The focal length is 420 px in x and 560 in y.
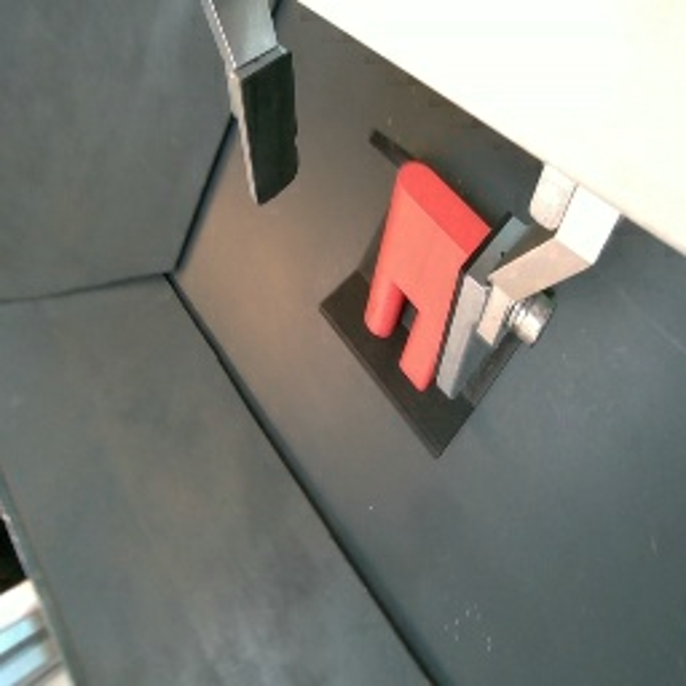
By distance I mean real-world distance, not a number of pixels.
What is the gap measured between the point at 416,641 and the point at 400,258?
0.781 feet

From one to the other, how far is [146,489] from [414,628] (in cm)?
24.8

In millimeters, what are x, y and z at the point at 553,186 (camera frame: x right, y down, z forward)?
(45, -24, 86)

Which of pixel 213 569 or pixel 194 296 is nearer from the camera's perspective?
pixel 213 569

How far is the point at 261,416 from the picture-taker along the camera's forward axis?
0.404m

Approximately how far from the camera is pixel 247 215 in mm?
393

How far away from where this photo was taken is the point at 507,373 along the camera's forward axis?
0.287 m

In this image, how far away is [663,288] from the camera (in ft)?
0.788

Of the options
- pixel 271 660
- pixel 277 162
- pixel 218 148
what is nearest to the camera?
pixel 277 162

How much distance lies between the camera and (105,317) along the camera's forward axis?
0.433 m

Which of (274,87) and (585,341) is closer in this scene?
(274,87)

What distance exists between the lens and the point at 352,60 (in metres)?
0.327

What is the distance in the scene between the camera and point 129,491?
37.1 centimetres

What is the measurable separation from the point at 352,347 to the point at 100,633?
0.267m

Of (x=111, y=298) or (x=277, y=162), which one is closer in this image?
(x=277, y=162)

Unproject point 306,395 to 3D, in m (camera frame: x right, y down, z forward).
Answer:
(-0.025, 0.035, 0.374)

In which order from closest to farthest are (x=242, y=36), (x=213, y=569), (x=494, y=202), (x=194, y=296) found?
(x=242, y=36)
(x=494, y=202)
(x=213, y=569)
(x=194, y=296)

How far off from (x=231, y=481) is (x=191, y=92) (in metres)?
0.265

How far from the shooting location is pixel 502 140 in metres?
0.278

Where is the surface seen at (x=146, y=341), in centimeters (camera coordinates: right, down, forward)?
(-19.2, -0.1, 42.4)

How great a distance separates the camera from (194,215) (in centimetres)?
43.0

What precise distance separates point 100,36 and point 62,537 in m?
0.323

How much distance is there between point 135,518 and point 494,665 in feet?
1.000
